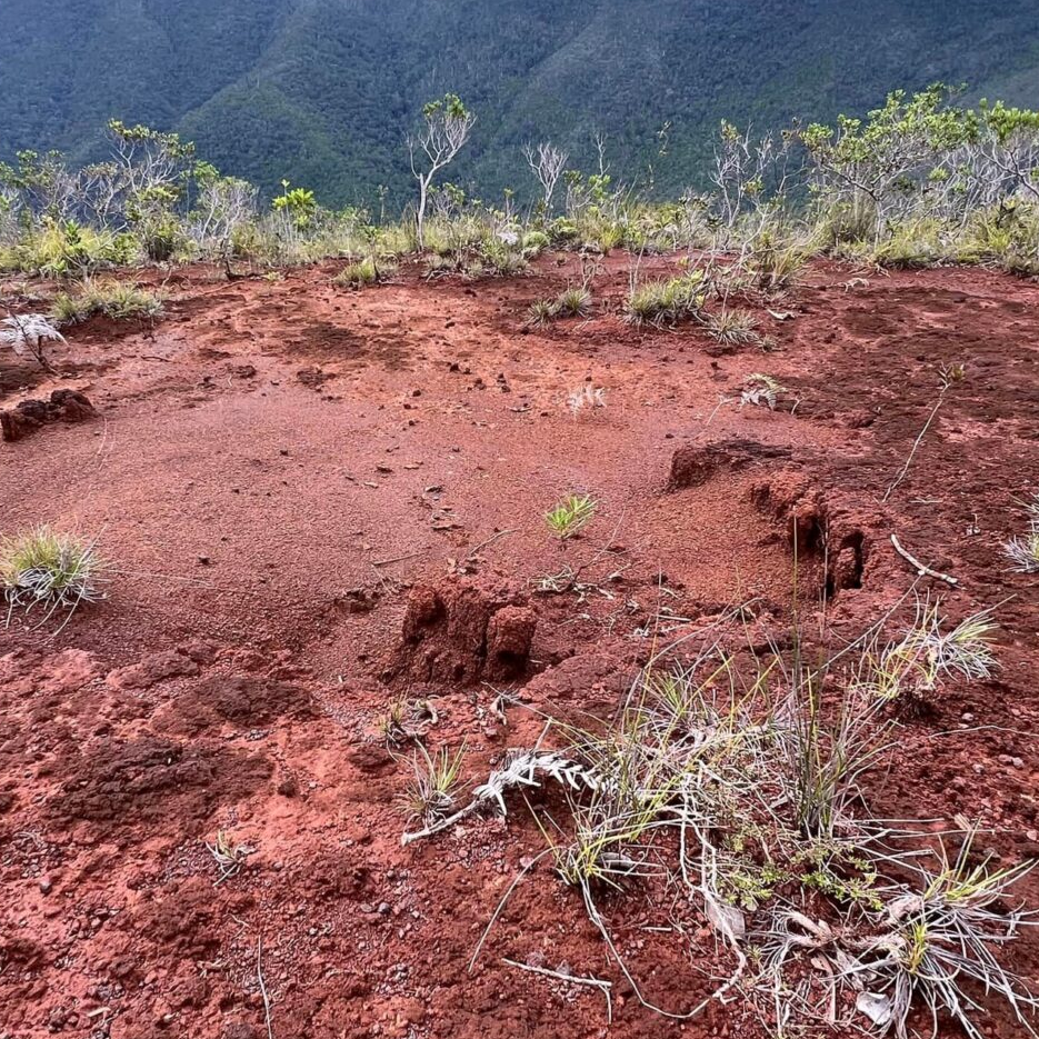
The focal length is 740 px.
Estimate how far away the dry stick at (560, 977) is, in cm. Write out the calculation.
Opposite edges: (502, 958), (612, 1021)
Physical span ~ 20.8 cm
Span in the image = sqrt((612 - 502)**2 + (1021 - 958)**2) = 127 px
Distance = focal length * physical span / span in the image = 740 * 20.8 / 127 = 121.2 cm
